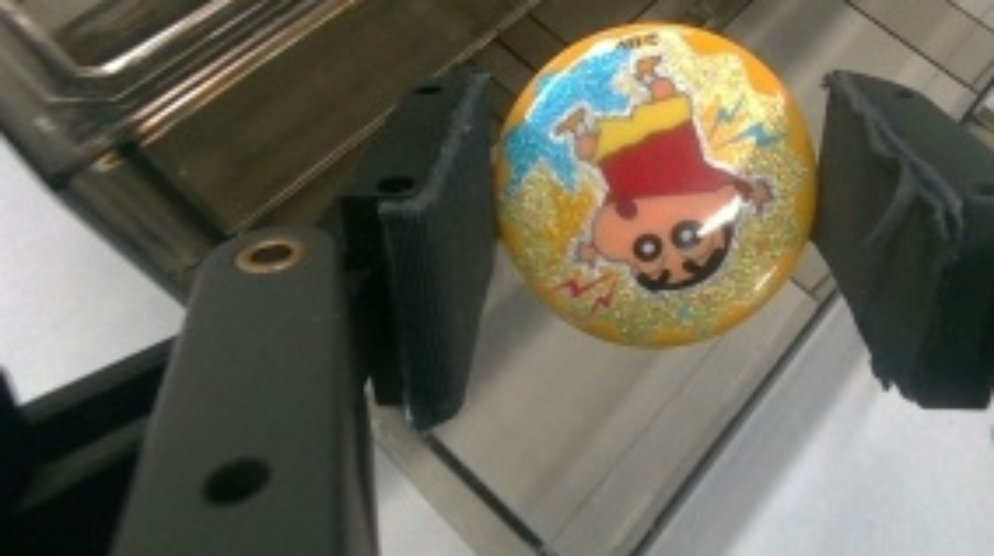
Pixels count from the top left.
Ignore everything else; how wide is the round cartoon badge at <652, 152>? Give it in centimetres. 4.0 cm
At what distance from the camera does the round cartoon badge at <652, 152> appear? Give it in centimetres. 9.3 cm
